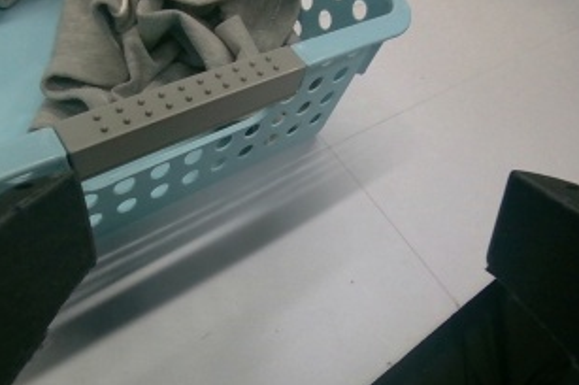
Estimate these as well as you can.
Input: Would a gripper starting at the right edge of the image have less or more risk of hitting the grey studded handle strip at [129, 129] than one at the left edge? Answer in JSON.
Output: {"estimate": "less"}
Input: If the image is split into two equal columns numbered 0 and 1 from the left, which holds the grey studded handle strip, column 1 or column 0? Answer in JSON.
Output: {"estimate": "column 0"}
